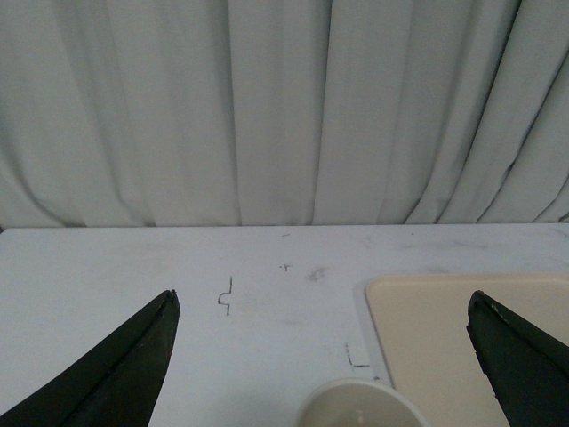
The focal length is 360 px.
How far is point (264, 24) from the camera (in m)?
0.415
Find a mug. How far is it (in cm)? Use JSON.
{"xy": [359, 406], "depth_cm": 26.9}
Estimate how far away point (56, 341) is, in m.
0.402
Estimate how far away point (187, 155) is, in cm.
51.3
